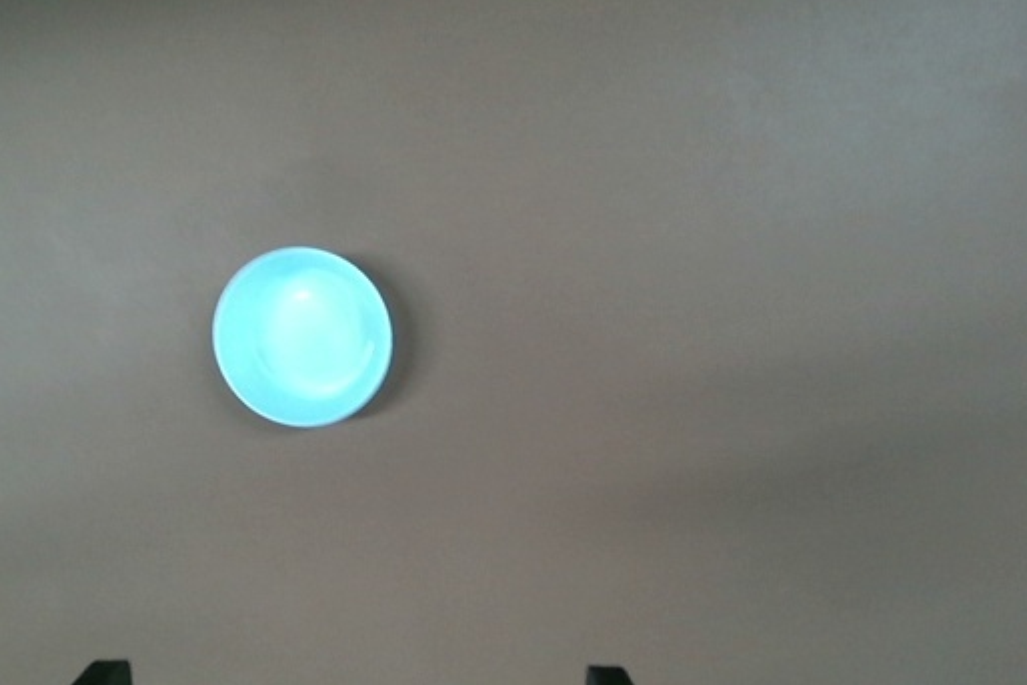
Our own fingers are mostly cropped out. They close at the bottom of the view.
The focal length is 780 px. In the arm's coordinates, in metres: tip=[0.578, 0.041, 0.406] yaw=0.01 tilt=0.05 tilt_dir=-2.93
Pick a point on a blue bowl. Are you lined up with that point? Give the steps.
Blue bowl: at (303, 339)
Spot straight below the gripper: (426, 412)
Error right in the image ≈ -0.088 m
Error up in the image ≈ 0.055 m
Image right, in the arm's axes = (cos(yaw), sin(yaw)) = (cos(0.01), sin(0.01)) = (1.000, 0.010)
Image up, in the arm's axes = (-sin(yaw), cos(yaw)) = (-0.010, 1.000)
Move = error right × image right + error up × image up = -0.088 × (1.000, 0.010) + 0.055 × (-0.010, 1.000) = (-0.089, 0.054) m
Goal = tip + move = (0.578, 0.041) + (-0.089, 0.054) = (0.489, 0.095) m
Length of the move = √((-0.089)² + 0.054²) = 0.104 m
Lined up (within 0.02 m)? 0.104 ≥ 0.02, so no
